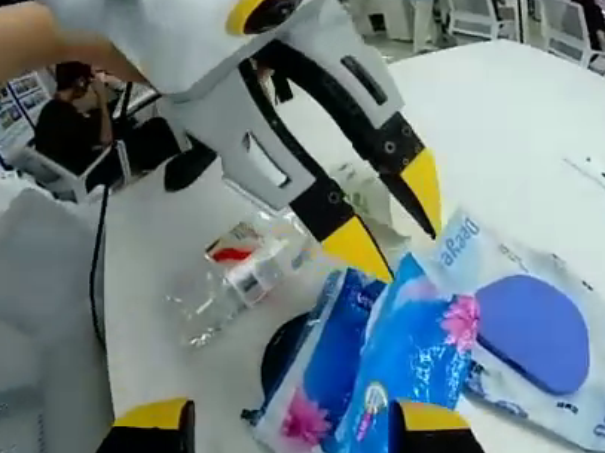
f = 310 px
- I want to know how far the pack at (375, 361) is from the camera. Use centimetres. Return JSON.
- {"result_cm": 15.7}
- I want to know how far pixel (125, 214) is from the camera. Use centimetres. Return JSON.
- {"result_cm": 44.7}
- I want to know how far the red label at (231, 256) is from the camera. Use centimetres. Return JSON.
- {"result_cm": 22.9}
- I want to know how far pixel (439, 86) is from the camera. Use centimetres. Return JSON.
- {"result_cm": 49.2}
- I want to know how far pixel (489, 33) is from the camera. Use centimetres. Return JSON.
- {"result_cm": 194.0}
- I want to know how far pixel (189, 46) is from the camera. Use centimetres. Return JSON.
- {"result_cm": 7.3}
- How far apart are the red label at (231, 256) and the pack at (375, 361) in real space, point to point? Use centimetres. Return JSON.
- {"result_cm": 12.9}
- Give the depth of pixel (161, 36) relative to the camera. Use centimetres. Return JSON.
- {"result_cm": 6.7}
